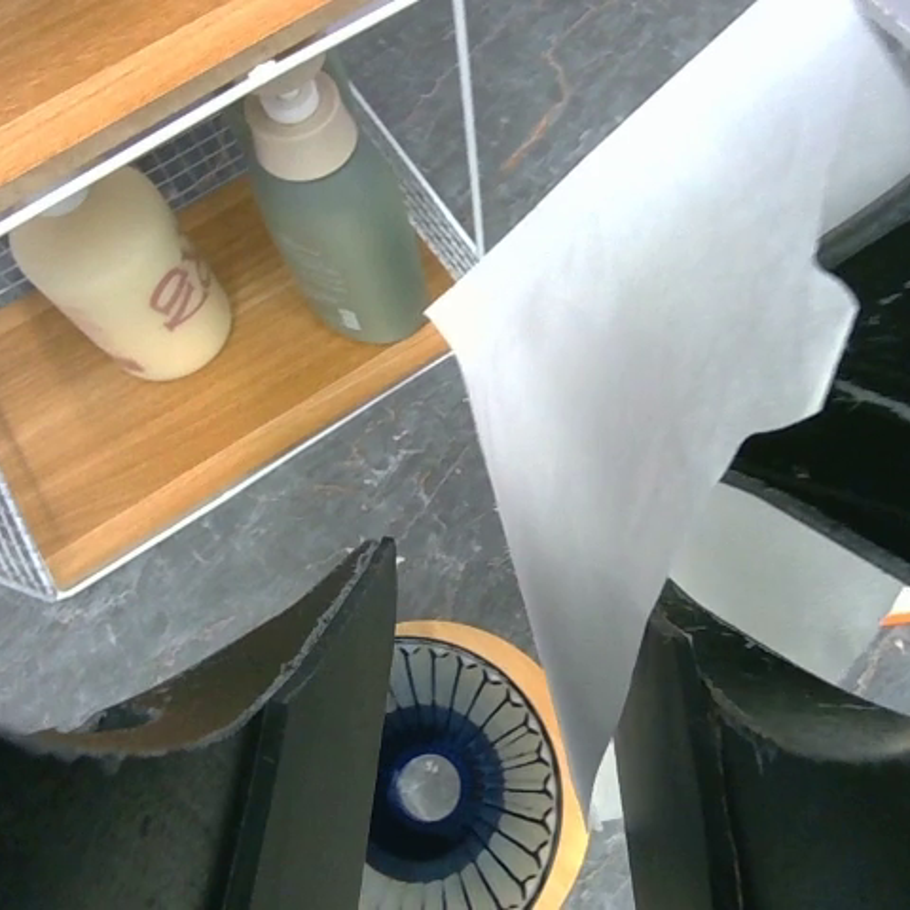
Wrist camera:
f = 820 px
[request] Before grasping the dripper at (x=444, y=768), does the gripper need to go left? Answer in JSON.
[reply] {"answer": true}
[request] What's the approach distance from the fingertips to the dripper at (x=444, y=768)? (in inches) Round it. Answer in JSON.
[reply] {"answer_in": 1}
